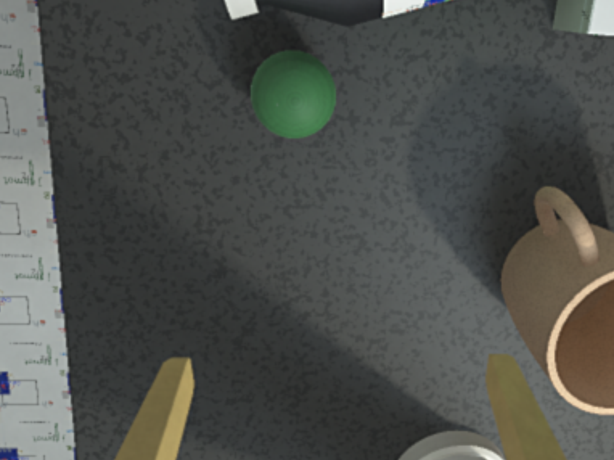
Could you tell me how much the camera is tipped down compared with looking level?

70°

